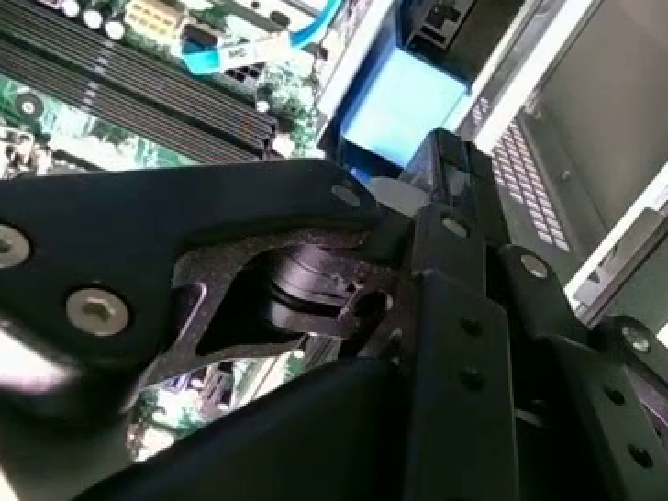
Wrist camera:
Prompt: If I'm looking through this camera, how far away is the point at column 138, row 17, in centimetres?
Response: I'd estimate 29.2 centimetres.

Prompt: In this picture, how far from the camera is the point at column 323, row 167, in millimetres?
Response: I'd say 118 millimetres.

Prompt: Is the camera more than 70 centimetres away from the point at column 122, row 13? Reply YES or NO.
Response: NO

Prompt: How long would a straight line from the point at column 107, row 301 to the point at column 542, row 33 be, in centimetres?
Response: Roughly 12.7 centimetres in a straight line.

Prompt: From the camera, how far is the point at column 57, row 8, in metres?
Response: I'd say 0.297 metres.

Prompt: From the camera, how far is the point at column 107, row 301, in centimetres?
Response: I'd say 7.5 centimetres.

